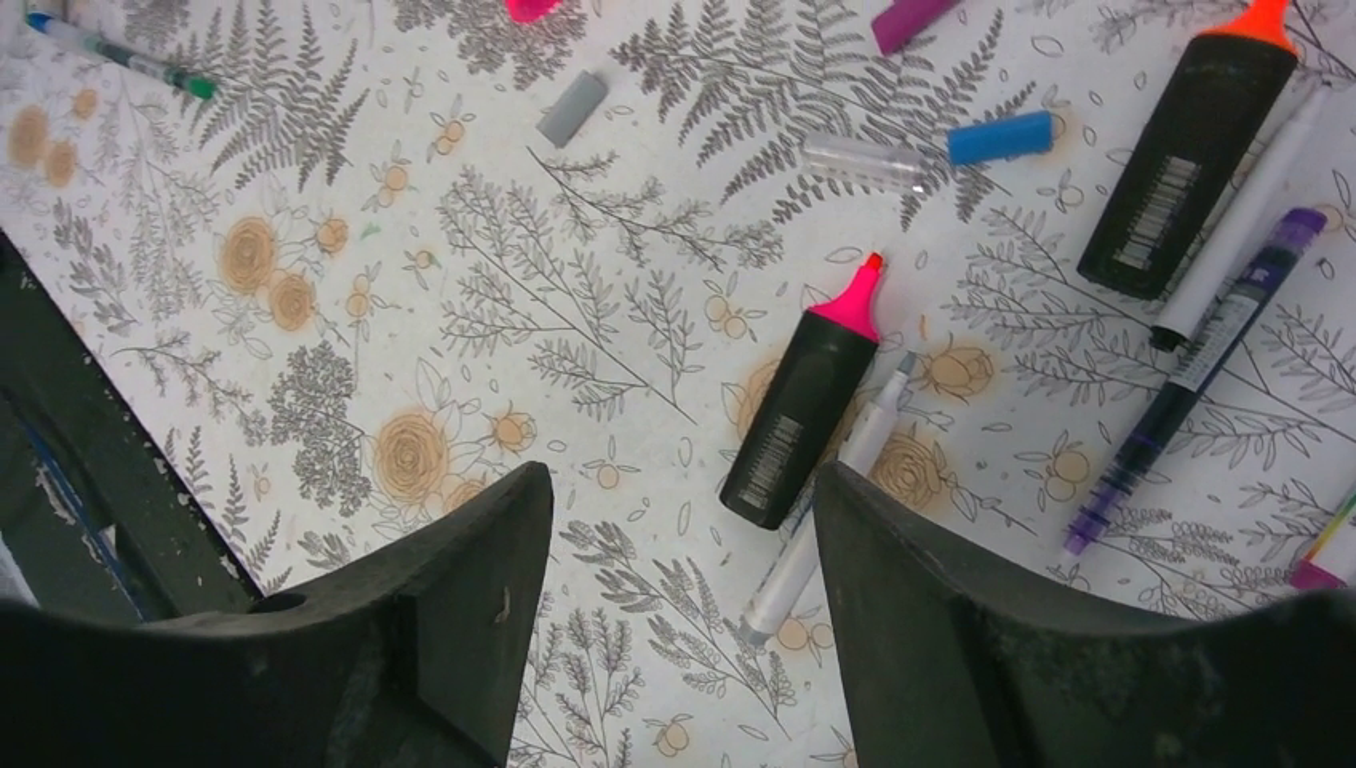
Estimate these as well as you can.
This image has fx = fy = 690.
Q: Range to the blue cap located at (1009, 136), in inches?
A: about 8.6 in
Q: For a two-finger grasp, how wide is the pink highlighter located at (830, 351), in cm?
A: about 2.7 cm
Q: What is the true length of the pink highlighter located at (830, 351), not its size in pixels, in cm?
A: about 9.9 cm
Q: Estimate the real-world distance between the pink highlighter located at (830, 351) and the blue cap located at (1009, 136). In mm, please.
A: about 88 mm
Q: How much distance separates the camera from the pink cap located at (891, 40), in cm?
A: about 23.5 cm
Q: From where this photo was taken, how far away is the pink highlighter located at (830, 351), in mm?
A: about 227 mm
